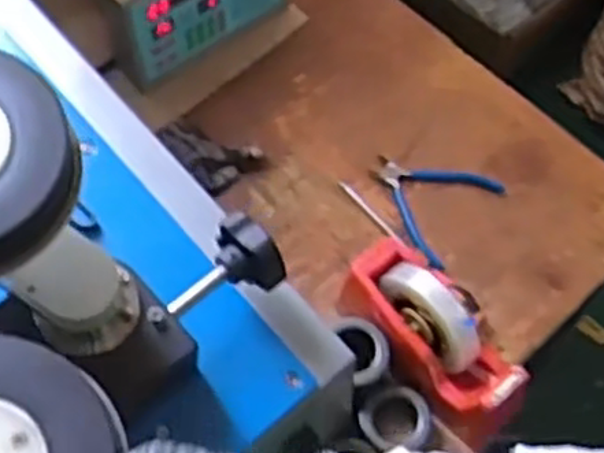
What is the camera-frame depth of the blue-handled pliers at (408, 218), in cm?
100.7
